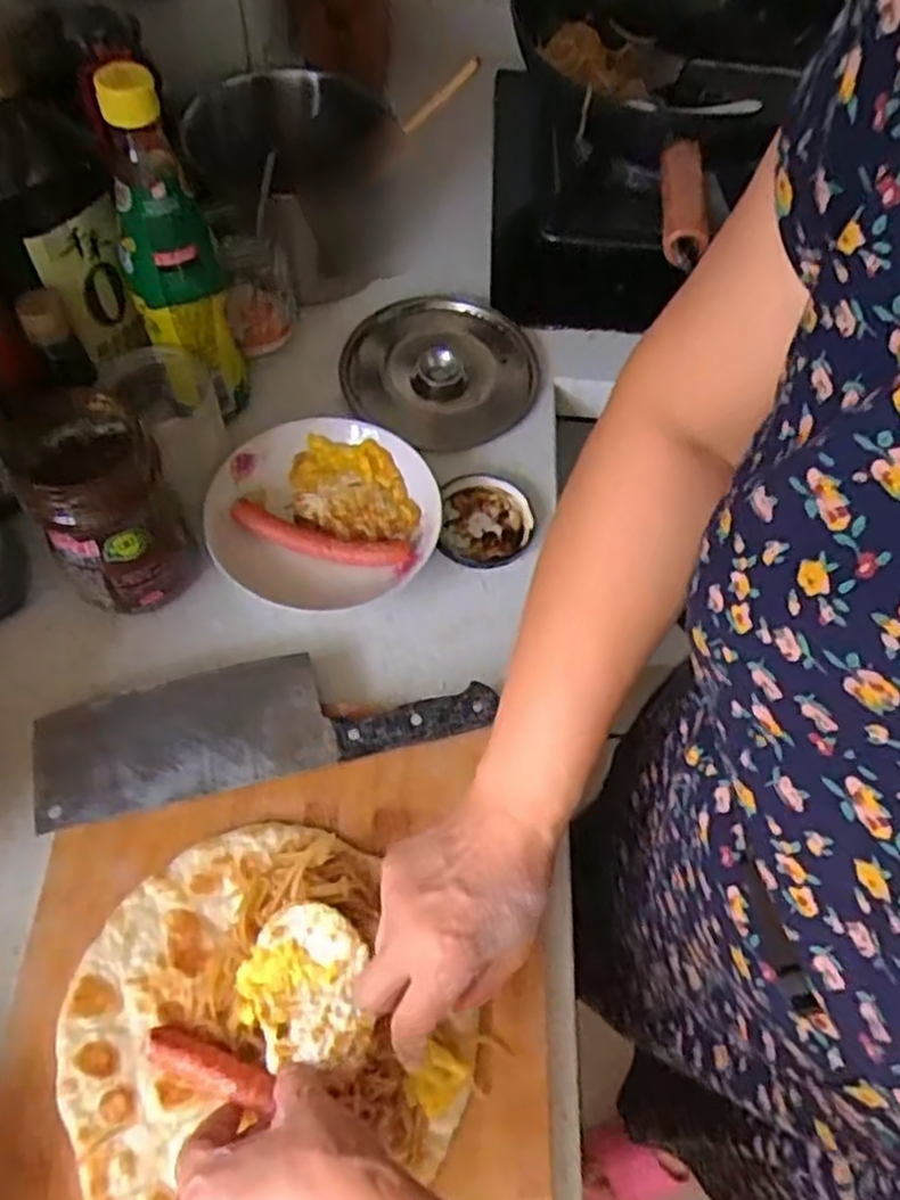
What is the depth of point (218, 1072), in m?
0.41
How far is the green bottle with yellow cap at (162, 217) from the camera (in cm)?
56.8
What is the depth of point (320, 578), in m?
0.58
